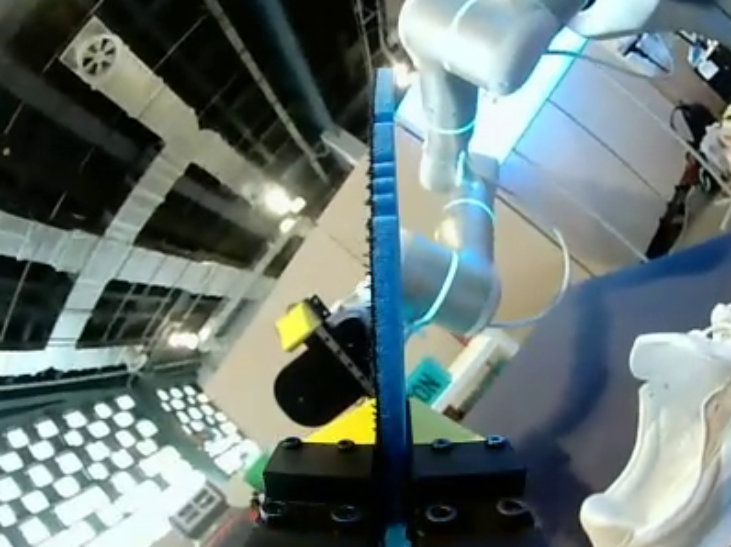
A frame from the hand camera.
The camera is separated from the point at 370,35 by 589.2 centimetres.
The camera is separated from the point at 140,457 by 612.0 centimetres.
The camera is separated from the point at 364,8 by 533.4 centimetres.
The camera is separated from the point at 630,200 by 207.7 centimetres.
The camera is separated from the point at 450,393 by 176.8 centimetres.
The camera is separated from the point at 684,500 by 14.7 centimetres.
